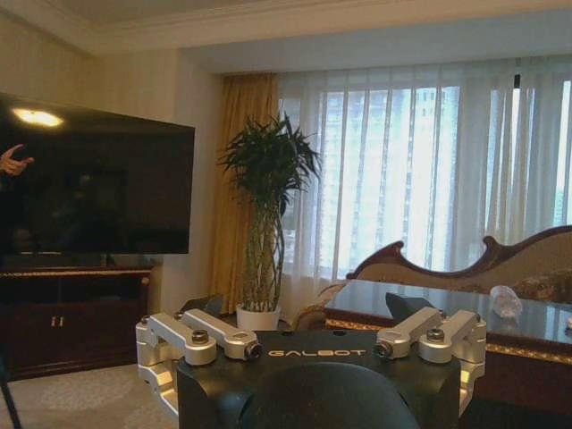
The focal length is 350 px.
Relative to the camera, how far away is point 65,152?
7.054 ft

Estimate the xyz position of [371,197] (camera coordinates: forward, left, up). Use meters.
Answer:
(3.068, -0.736, 0.200)

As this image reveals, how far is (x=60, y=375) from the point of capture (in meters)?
2.095

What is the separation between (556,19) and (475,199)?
1.283 metres

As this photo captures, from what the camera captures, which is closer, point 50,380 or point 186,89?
point 50,380

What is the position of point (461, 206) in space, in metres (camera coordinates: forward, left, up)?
(2.851, -1.423, 0.114)

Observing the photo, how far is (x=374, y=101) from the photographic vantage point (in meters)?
3.056

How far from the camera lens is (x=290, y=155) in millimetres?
2490

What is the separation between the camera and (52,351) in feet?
6.868

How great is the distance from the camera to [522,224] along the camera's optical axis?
2722mm

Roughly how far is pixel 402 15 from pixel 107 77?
2297 millimetres

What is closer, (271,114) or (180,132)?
(180,132)

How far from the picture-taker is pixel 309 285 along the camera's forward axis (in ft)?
10.672

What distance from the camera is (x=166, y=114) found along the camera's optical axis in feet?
8.847

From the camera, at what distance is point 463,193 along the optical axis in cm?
284.8

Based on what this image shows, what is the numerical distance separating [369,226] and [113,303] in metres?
2.063

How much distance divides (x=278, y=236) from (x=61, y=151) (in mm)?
1519

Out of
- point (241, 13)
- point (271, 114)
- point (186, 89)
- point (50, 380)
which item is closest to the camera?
point (50, 380)

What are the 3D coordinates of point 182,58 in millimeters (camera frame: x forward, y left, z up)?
(2734, 812, 1262)

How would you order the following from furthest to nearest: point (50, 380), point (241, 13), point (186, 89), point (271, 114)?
point (271, 114) > point (186, 89) > point (241, 13) > point (50, 380)

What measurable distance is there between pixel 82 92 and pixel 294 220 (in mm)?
2099

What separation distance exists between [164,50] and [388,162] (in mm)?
2010

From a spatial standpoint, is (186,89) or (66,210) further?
(186,89)
